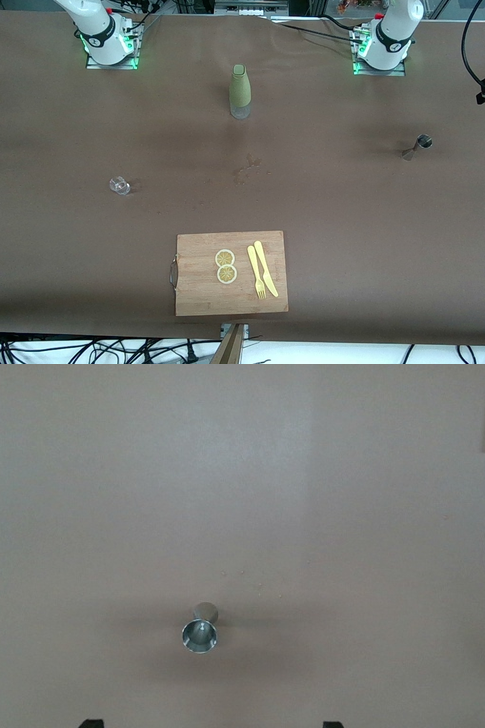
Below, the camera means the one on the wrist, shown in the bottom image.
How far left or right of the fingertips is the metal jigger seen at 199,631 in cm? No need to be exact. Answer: Left 5 cm
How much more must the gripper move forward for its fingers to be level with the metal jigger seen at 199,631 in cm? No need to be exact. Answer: About 36 cm
